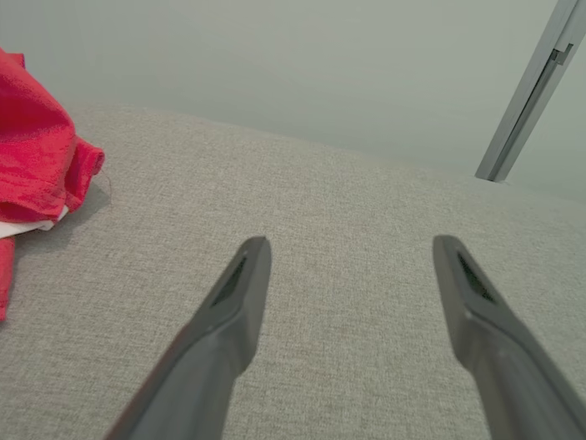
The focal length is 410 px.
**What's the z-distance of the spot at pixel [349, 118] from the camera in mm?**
701

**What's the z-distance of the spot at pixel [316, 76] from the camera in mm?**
666

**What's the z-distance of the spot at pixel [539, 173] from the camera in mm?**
725

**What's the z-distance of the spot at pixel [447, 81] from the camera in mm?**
643

